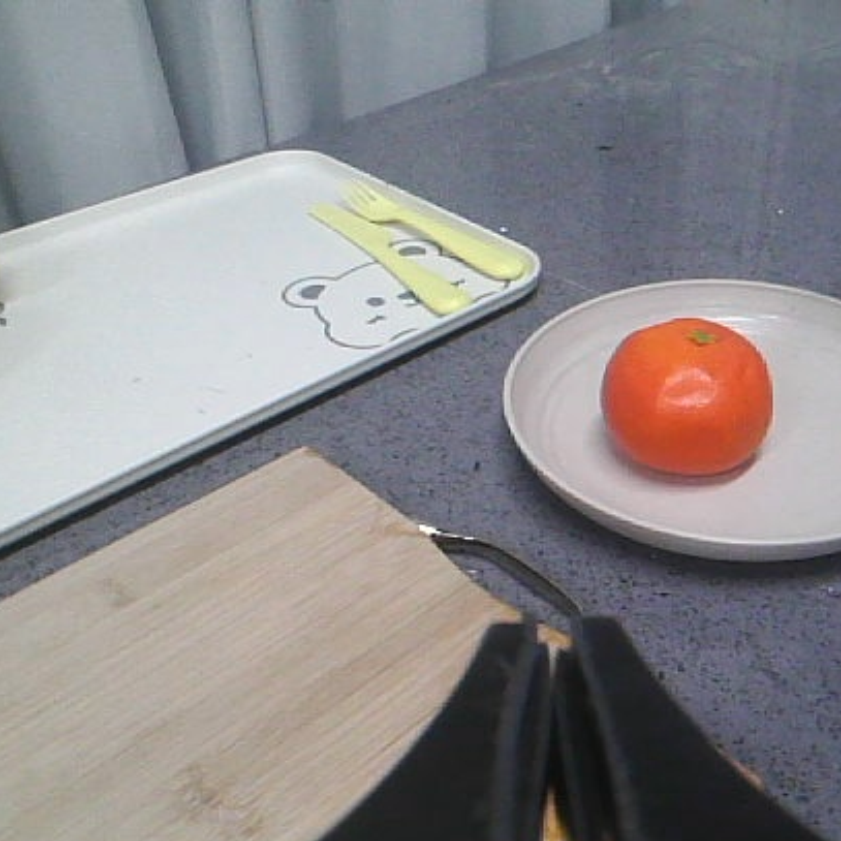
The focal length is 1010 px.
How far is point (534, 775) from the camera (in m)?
0.098
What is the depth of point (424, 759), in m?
0.087
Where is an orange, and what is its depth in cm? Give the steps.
Pixel: (684, 387)
Edge pixels: (602, 396), (771, 396)
Size in pixels = 771 − 602 = 169 px
Physical size ≈ 7.0 cm
Depth = focal length × physical size ÷ size in pixels = 1010 × 7.0 ÷ 169 = 41.8 cm
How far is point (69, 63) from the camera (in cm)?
63.9
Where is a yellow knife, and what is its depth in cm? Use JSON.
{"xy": [428, 284], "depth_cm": 56.2}
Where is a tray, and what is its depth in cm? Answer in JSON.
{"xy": [158, 319], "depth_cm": 54.6}
